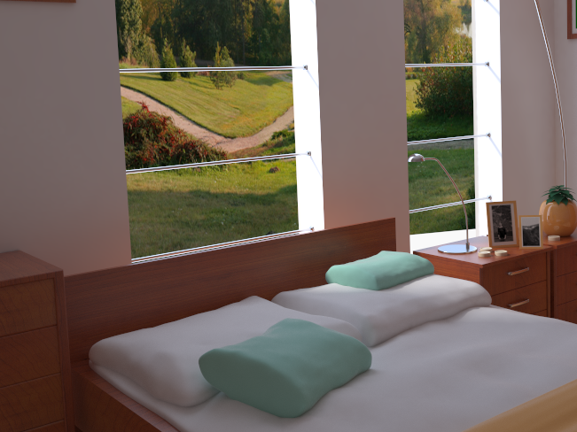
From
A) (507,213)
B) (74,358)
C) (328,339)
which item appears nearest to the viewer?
(328,339)

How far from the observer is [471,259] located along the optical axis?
306 cm

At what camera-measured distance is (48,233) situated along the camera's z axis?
2.72 meters

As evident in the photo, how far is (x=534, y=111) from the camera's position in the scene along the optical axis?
419 centimetres

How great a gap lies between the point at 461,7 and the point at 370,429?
15.1ft

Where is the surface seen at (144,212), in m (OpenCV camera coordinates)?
(-0.94, -0.03, 5.20)

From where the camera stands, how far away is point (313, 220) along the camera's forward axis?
3.48m

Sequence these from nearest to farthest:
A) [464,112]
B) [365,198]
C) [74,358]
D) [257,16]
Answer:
1. [74,358]
2. [365,198]
3. [257,16]
4. [464,112]

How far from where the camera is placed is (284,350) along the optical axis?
2116mm

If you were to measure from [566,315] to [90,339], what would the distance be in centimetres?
198

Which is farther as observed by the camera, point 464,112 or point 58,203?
point 464,112

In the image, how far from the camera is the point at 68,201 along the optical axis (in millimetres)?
2752

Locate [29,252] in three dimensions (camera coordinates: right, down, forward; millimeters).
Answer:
(-865, 121, 2694)

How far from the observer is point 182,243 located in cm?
536

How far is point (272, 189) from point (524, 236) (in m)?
2.65

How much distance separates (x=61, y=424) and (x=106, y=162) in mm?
906

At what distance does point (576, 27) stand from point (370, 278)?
218cm

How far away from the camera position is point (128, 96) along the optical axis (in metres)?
5.05

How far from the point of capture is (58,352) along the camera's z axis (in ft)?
7.77

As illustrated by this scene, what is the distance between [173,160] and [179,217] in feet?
1.26

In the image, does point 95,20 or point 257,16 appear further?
point 257,16

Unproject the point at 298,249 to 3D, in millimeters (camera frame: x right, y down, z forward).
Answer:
(38, 126, 3030)

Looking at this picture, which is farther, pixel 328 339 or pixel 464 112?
pixel 464 112
